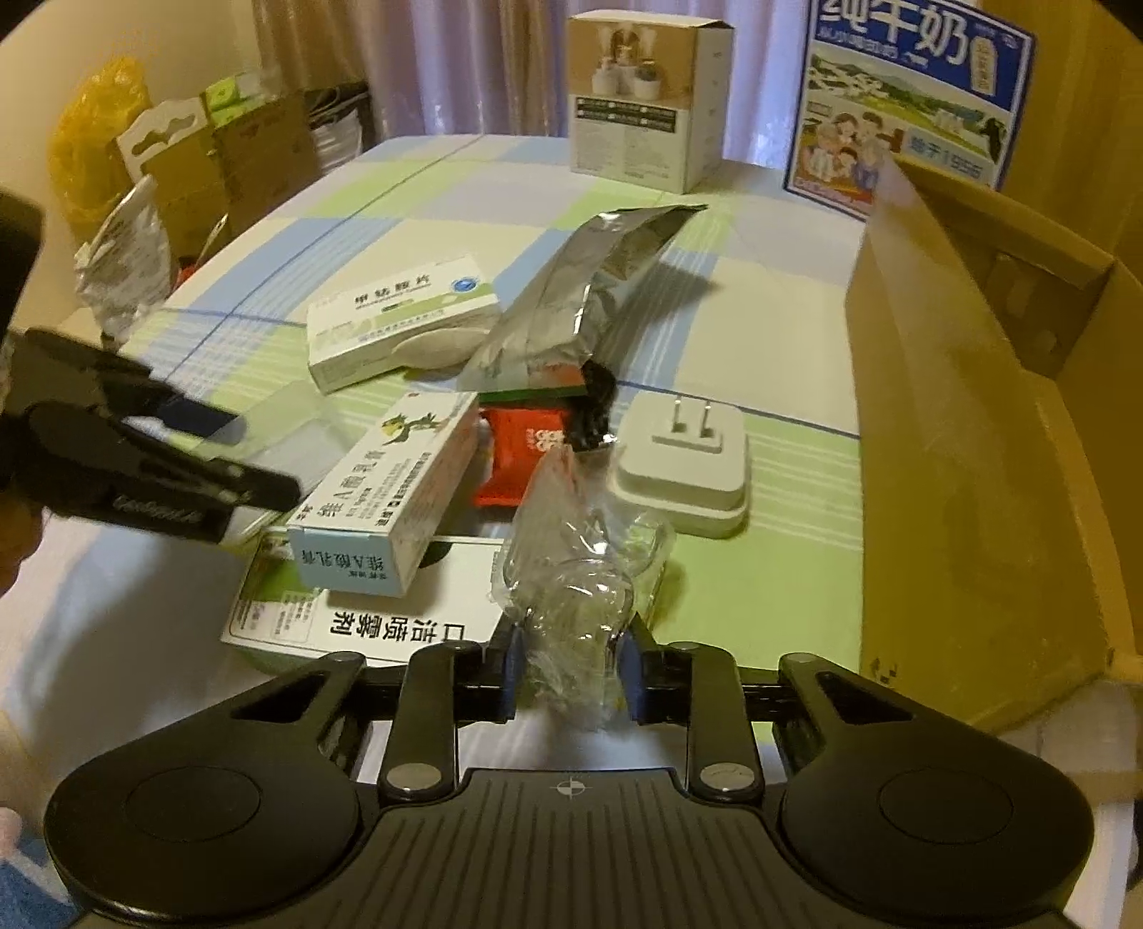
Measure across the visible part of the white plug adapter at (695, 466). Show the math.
Real size: about 5.8 cm
Endpoints: (615, 451), (748, 477)
Size in pixels = sqrt((748 - 615)^2 + (477 - 451)^2) = 136 px
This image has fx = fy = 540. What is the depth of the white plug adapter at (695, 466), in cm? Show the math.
Distance from the camera = focal length * real size / size in pixels = 540 * 5.8 / 136 = 23.0 cm
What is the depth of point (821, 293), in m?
0.35
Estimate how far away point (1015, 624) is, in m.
0.09
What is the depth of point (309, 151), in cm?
106.9
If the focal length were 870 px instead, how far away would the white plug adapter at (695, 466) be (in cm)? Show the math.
Distance from the camera = focal length * real size / size in pixels = 870 * 5.8 / 136 = 37.1 cm
